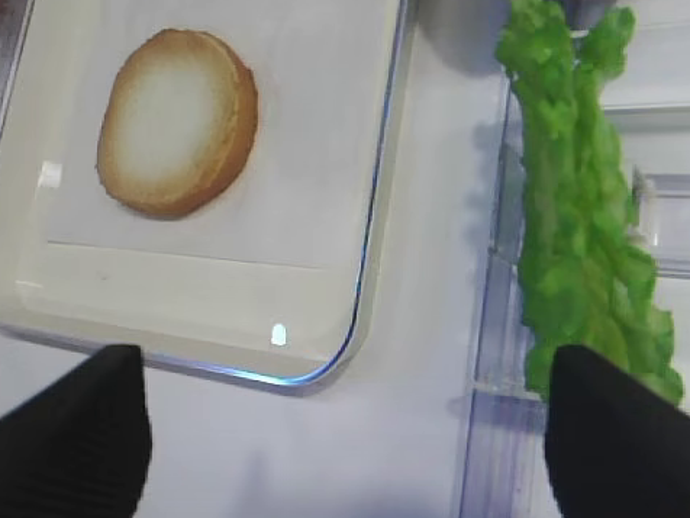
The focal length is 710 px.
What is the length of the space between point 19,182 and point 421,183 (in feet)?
0.816

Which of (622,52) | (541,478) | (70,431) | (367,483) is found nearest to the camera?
(70,431)

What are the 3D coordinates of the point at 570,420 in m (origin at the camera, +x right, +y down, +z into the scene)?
(0.035, 0.025, 0.110)

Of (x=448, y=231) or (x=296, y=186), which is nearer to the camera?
(x=448, y=231)

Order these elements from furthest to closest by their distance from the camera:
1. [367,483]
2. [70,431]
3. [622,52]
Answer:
[367,483] > [622,52] > [70,431]

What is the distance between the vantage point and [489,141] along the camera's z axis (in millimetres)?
281

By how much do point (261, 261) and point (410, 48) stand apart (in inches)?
4.58

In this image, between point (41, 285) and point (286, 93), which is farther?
point (41, 285)

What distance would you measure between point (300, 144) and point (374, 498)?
6.14 inches

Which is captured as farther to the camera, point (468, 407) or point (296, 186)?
point (296, 186)

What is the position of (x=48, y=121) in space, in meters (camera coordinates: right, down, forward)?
(-0.174, -0.081, 0.419)

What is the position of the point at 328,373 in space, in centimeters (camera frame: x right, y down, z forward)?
(-0.6, 4.3, 26.9)

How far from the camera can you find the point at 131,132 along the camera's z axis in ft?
1.181

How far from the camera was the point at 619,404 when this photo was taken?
0.096 m

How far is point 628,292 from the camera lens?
150 mm

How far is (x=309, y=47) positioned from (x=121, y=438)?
0.259 meters

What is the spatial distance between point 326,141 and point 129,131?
4.35 inches

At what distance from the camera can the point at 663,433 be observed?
0.289 feet

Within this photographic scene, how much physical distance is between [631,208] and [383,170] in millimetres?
156

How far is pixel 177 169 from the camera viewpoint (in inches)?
13.32

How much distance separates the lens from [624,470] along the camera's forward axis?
0.306 feet

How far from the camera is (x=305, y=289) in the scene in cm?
31.0

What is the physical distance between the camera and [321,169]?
31.7 cm
